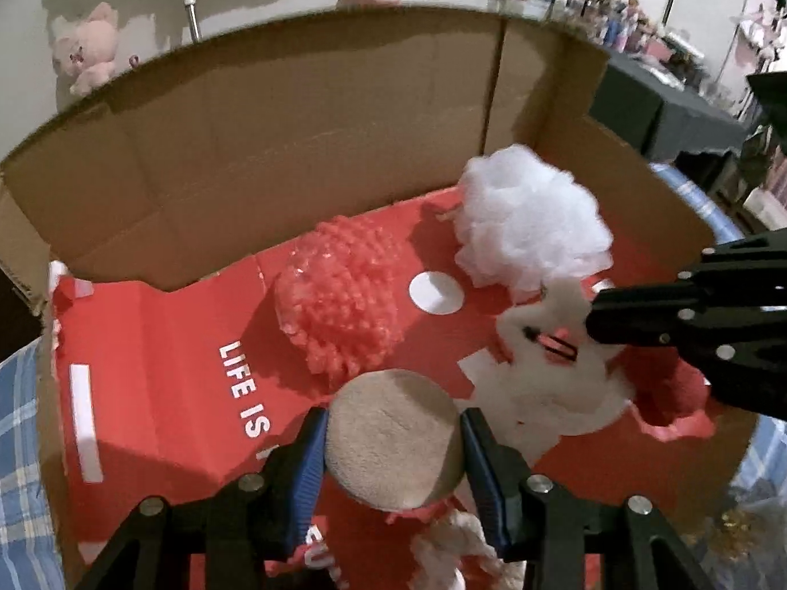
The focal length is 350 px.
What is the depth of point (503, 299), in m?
0.202
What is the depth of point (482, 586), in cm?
11.8
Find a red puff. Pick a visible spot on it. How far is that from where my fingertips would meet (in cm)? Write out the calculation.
Where the fingertips would meet: pixel (393, 419), depth ≈ 13.1 cm
Red puff: pixel (334, 291), depth ≈ 13.7 cm
Forward = object depth - fingertip depth = 13.7 - 13.1 = 0.6 cm
Right of the fingertips ≈ -2.3 cm
Down from the fingertips ≈ -4.9 cm
Distance = √(forward² + right² + down²) = √(0.6² + (-2.3)² + (-4.9)²) = 5.4 cm
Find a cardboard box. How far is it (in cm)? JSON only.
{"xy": [216, 151], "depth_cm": 14.2}
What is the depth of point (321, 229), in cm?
16.1
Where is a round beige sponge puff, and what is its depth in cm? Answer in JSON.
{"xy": [394, 449], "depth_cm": 10.4}
